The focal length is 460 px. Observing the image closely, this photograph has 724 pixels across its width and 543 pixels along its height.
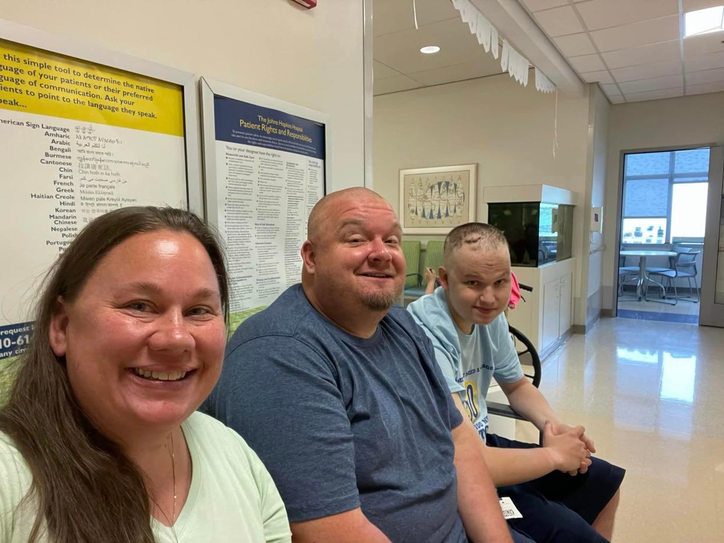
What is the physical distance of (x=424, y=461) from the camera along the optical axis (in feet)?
3.61

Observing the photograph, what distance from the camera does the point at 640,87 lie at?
218 inches

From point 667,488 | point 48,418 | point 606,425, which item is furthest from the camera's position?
point 606,425

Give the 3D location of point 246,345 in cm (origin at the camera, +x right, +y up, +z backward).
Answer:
(-25, -16, -100)

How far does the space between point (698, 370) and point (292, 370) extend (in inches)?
182

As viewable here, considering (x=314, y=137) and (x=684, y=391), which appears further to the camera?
(x=684, y=391)

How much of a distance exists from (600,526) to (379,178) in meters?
5.27

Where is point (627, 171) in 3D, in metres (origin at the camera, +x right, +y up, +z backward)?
(5.42, 2.04, -9.44)

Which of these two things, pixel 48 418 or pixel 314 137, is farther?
pixel 314 137

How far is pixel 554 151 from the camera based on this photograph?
545 cm

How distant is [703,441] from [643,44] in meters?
3.41

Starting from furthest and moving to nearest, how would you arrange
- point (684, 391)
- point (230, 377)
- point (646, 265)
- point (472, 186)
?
point (646, 265) → point (472, 186) → point (684, 391) → point (230, 377)

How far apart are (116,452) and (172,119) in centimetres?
77

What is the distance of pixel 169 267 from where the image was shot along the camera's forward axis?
0.69 meters

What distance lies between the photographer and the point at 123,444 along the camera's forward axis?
70 centimetres

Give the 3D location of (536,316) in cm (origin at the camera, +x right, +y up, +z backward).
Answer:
(163, -42, -433)

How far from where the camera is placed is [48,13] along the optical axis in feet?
2.89

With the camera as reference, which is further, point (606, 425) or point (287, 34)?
point (606, 425)

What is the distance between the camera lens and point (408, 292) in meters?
5.37

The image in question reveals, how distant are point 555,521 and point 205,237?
51.1 inches

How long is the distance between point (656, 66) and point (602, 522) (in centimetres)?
487

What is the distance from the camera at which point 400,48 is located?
14.9ft

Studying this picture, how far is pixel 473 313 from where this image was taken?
1562 millimetres
